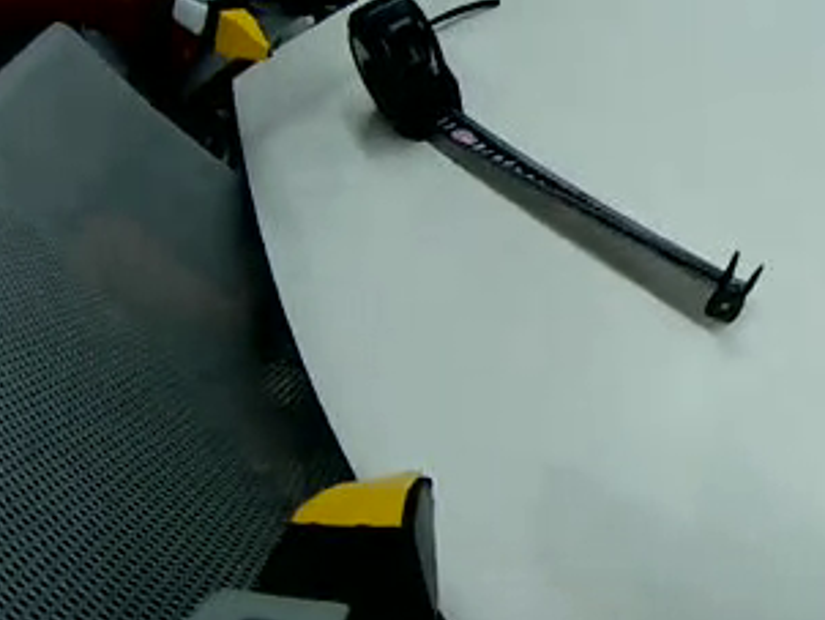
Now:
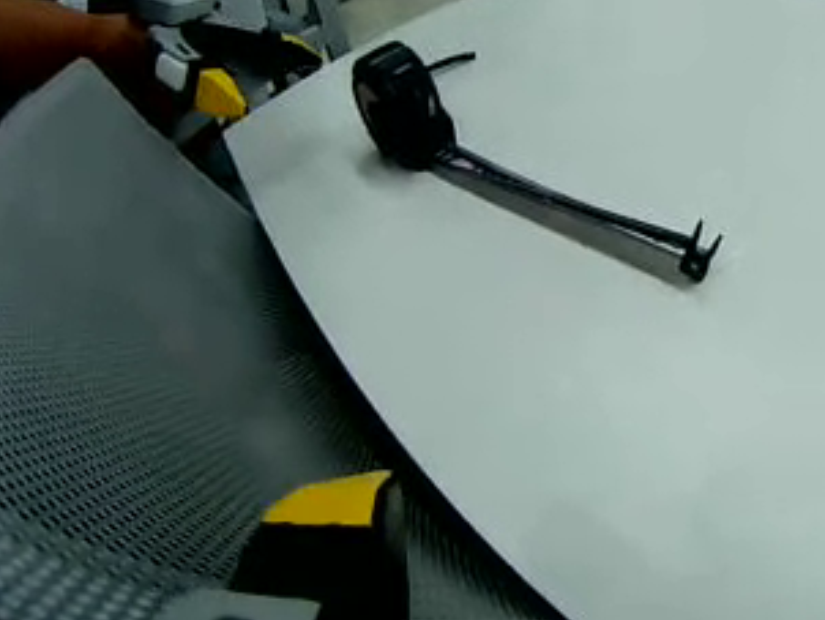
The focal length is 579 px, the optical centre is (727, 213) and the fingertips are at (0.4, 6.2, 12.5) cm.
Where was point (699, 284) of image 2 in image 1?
[729, 325]
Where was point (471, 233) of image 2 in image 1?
[470, 225]
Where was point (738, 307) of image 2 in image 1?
[772, 354]
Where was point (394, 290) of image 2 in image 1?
[374, 290]
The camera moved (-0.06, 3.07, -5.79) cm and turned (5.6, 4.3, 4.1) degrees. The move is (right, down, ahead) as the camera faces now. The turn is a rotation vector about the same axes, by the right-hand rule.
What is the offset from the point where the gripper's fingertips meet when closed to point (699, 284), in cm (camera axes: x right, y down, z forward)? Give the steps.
In image 1: (729, 325)
Lens distortion: small
Without the rotation = (729, 325) rotated by (-5.6, -4.3, -4.1) degrees = (695, 386)
Parallax in y = 386 − 284 = 102 px
Pixels from centre = 386 − 213 = 173 px
Depth = (focal length × move down − pixels from centre × move ahead) ÷ parallax = (579 × 3.07 − 173 × (-5.79)) ÷ 102 = (1777.53 − (-1001.67)) ÷ 102 = 2779.2 ÷ 102 = 27.2 cm
Right of the camera = (x − centre x) × depth ÷ focal length = (699 − 727) × 27.2 ÷ 579 = -1.3 cm
Down from the camera = (y − centre y) × depth ÷ focal length = (284 − 213) × 27.2 ÷ 579 = 3.3 cm
Offset = (right, down, depth) − fingertips = (-1.3, 3.3, 27.2) − (0.4, 6.2, 12.5) = (-1.7, -2.9, 14.7) cm
Between the fingers? no
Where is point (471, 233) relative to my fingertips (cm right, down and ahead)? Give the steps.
In image 1: (470, 225)
Lens distortion: significant, but it mostly cancels in the depth
Without the rotation = (470, 225) rotated by (-5.6, -4.3, -4.1) degrees = (417, 304)
Parallax in y = 304 − 233 = 71 px
Pixels from centre = 304 − 213 = 91 px
Depth = (focal length × move down − pixels from centre × move ahead) ÷ parallax = (579 × 3.07 − 91 × (-5.79)) ÷ 71 = (1777.53 − (-526.89)) ÷ 71 = 2304.42 ÷ 71 = 32.5 cm
Right of the camera ≈ -15.5 cm
Down from the camera ≈ 1.2 cm
Offset = (right, down, depth) − fingertips = (-15.5, 1.2, 32.5) − (0.4, 6.2, 12.5) = (-15.9, -5.0, 20.0) cm
Between the fingers? no
